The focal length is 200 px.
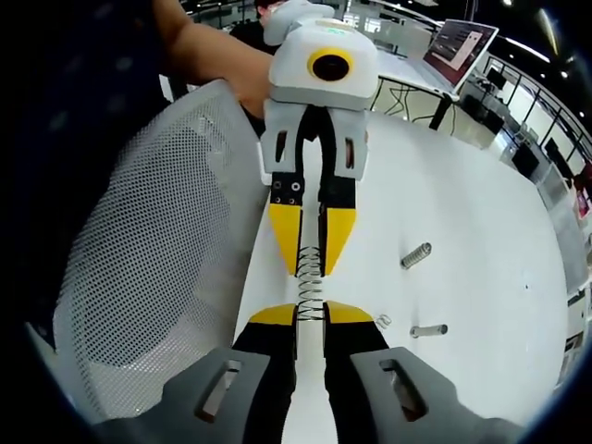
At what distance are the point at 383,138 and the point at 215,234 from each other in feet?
1.29

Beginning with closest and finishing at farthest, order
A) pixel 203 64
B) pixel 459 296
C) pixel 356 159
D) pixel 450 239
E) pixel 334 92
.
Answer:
pixel 334 92 → pixel 356 159 → pixel 203 64 → pixel 459 296 → pixel 450 239

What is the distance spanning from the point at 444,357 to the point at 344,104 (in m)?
0.32

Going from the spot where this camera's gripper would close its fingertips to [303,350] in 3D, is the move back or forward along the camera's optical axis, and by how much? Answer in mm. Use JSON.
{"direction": "forward", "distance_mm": 51}

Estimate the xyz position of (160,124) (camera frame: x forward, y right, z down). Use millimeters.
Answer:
(139, -141, -92)

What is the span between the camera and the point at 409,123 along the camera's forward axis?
1.506 feet

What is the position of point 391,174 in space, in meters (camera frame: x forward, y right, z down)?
(0.329, 0.161, -0.079)

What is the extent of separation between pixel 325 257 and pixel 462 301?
0.833 ft

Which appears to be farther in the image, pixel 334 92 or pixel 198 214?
pixel 198 214

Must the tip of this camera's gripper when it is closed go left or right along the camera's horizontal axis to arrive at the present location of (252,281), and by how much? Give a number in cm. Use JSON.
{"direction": "left", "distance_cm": 6.5}

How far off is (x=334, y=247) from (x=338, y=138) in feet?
0.26

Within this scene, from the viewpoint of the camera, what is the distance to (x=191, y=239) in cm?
19.3

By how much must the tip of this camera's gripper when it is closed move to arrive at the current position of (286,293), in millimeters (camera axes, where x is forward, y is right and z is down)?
(86, -24, 25)

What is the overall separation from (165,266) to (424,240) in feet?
1.11

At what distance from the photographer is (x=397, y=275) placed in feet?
0.74

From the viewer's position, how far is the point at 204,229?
212mm

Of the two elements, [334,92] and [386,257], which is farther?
[386,257]

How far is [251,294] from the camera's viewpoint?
208 mm

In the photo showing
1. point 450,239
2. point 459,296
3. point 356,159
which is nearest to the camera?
point 356,159

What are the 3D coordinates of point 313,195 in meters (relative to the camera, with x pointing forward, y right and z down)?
(0.291, 0.014, -0.033)

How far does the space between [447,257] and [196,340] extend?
0.36 meters

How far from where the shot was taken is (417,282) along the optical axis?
22.1 cm

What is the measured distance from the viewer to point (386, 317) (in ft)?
0.65

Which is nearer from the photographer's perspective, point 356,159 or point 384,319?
point 356,159

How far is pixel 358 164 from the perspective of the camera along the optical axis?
0.448ft

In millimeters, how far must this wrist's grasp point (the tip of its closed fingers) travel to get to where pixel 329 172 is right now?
97

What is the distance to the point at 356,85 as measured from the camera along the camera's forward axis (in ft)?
0.35
